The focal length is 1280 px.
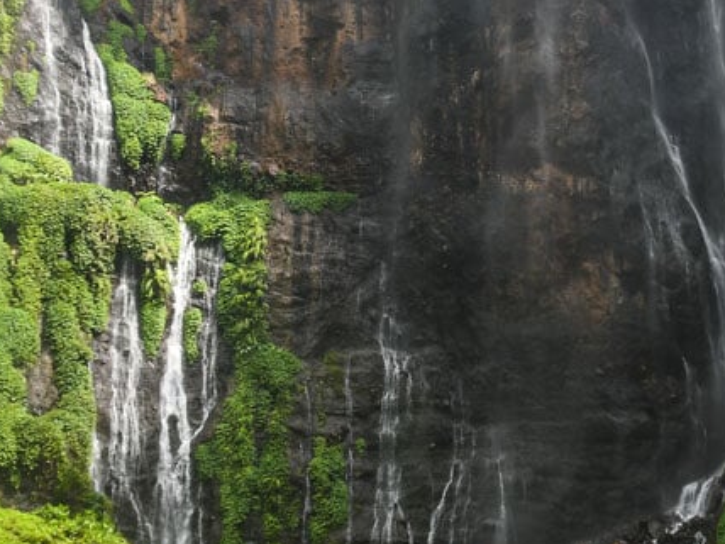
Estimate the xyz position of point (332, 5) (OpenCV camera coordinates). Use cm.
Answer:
(-41, -371, 1778)

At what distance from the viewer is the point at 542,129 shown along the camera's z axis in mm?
16550

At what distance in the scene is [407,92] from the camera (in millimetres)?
17299

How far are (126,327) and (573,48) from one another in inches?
261

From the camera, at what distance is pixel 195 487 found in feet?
49.4

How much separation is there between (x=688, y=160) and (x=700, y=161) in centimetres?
19

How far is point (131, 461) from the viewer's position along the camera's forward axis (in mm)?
14895

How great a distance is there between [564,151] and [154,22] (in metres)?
6.18

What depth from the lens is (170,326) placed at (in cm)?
1566

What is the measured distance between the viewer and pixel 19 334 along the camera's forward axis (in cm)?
1461

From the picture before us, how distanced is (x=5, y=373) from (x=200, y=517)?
8.72 ft

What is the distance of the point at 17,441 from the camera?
1405 centimetres

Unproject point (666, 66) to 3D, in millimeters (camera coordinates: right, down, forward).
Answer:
(4066, -2733, 16722)

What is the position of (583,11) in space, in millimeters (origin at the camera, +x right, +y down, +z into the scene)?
(2932, -3461, 16644)

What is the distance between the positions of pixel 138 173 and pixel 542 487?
6.71 meters

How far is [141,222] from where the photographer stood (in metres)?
15.7

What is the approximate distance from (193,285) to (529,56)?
5.23 metres

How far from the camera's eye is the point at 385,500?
15.4m
